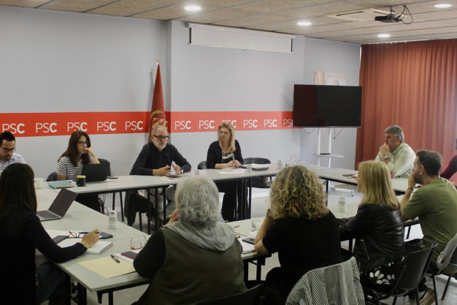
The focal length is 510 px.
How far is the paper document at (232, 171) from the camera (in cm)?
573.8
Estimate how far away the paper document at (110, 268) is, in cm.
263.3
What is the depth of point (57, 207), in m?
3.711
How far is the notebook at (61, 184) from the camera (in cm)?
473.0
